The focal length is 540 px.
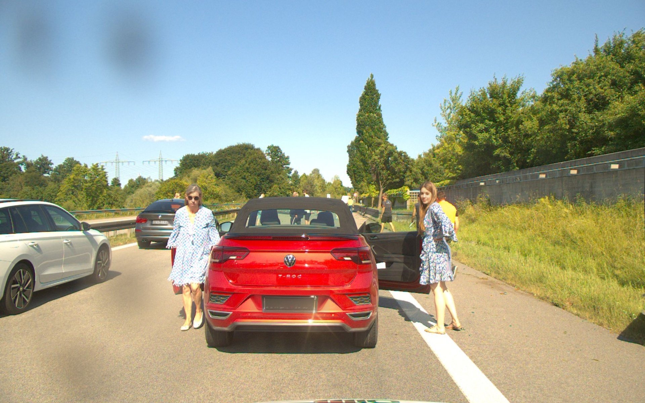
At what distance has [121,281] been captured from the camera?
33.1 ft

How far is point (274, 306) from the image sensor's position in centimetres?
501

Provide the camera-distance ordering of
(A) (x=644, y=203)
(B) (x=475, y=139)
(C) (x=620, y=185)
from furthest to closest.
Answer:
1. (B) (x=475, y=139)
2. (C) (x=620, y=185)
3. (A) (x=644, y=203)

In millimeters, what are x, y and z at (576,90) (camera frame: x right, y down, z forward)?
(8922, -3682, 19469)

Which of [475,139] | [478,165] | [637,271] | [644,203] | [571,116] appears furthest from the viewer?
[478,165]

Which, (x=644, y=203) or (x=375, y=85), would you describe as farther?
(x=375, y=85)

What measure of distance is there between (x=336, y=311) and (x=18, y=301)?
4.56 meters

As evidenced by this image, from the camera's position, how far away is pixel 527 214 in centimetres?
1984

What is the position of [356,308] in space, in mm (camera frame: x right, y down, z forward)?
(266, 977, 5053)

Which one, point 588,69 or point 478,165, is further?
point 478,165

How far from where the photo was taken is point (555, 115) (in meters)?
19.9

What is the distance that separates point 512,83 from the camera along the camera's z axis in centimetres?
2753

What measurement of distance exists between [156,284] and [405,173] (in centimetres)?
4250

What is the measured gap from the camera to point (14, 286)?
6950mm

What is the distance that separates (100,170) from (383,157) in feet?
127

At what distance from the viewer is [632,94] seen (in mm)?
18830

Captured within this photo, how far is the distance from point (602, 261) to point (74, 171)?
67634 millimetres

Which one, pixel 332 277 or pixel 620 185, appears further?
pixel 620 185

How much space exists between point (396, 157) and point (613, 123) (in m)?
33.9

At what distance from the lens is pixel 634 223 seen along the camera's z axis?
12.8 metres

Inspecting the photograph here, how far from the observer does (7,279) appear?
6.83m

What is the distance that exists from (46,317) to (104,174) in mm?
67295

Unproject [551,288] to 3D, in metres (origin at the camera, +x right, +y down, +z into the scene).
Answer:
(3.77, 1.46, 9.16)
